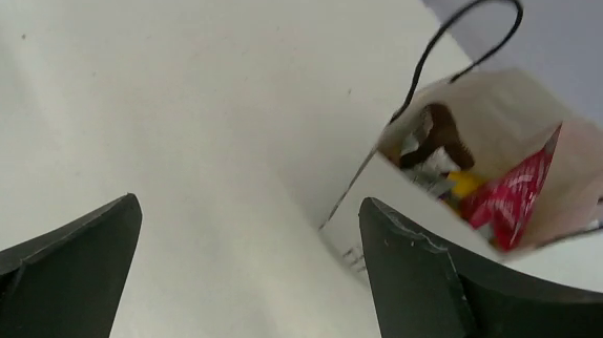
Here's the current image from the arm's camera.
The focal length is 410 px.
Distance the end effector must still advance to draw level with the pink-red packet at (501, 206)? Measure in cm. Still 6.0 cm.
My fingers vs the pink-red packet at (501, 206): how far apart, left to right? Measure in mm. That's 154 mm to the right.
